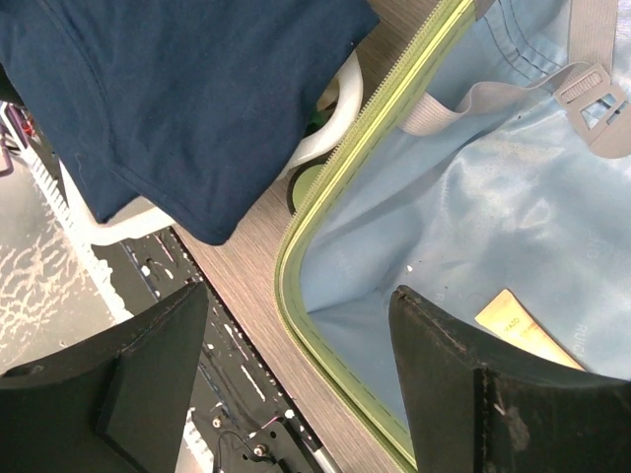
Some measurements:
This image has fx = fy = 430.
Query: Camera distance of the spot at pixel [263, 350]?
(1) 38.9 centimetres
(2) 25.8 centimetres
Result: 1
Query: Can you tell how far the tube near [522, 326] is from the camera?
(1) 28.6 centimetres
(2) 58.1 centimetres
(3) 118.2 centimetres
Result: 1
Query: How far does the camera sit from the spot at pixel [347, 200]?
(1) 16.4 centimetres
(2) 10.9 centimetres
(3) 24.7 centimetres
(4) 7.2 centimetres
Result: 3
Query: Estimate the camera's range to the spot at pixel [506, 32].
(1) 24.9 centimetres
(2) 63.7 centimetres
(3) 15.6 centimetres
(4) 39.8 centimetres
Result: 1
